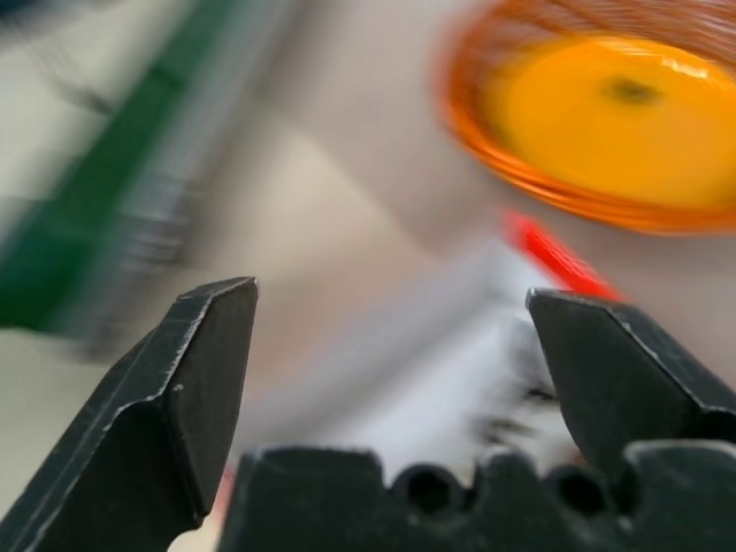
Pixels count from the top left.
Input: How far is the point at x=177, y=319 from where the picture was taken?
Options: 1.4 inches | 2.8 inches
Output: 2.8 inches
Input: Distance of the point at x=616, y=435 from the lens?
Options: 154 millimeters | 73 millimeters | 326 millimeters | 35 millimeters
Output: 73 millimeters
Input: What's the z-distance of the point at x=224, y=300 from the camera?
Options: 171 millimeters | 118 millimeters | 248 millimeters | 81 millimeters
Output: 81 millimeters
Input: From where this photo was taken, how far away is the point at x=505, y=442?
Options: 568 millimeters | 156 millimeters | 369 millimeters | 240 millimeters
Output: 240 millimeters
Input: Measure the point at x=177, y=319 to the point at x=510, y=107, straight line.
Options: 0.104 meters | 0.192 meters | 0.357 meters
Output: 0.357 meters
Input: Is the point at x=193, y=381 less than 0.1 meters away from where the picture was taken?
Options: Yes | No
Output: Yes
